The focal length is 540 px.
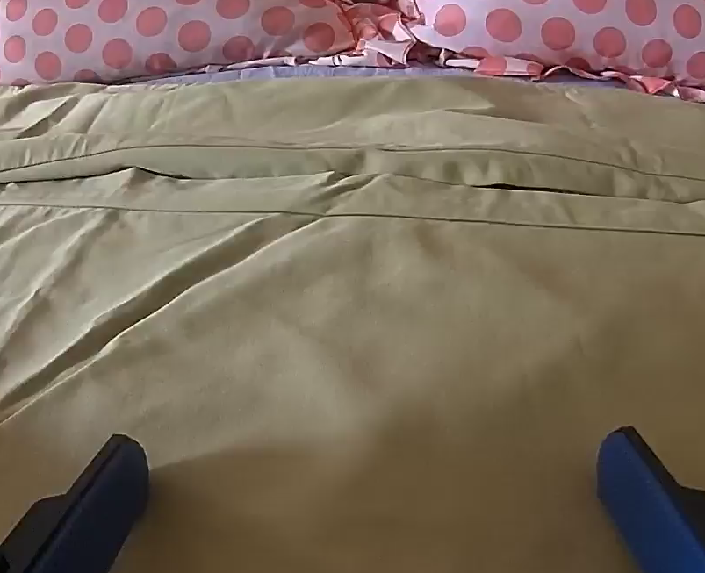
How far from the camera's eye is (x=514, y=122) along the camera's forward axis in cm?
25.4

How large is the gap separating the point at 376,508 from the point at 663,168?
0.216 meters

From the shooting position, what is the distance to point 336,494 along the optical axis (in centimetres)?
10.8

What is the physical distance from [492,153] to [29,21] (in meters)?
0.443

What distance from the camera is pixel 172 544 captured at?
98 millimetres

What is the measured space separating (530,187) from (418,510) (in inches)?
6.06

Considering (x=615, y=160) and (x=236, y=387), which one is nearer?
(x=236, y=387)

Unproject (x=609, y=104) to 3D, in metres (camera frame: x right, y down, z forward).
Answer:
(0.172, -0.123, 0.320)

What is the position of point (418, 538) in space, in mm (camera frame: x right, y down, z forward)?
(13, 50, 98)

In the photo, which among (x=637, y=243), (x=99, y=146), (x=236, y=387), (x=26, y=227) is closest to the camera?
(x=236, y=387)

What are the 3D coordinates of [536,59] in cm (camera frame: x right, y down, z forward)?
(14.5, -18.2, 38.6)

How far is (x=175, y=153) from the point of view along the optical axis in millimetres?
239

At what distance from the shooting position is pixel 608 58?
37.5 centimetres

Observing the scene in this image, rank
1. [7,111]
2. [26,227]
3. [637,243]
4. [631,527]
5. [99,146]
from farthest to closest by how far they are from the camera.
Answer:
[7,111] > [99,146] > [26,227] > [637,243] > [631,527]

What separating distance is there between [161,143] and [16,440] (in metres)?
0.169

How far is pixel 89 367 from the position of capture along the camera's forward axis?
14.0cm

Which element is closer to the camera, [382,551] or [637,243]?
[382,551]

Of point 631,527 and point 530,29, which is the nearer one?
point 631,527

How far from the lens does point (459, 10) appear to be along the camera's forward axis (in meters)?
0.382

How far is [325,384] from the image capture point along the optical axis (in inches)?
5.25

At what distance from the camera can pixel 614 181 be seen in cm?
21.7

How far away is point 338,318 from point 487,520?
7.3 cm

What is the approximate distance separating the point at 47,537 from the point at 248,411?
63 mm
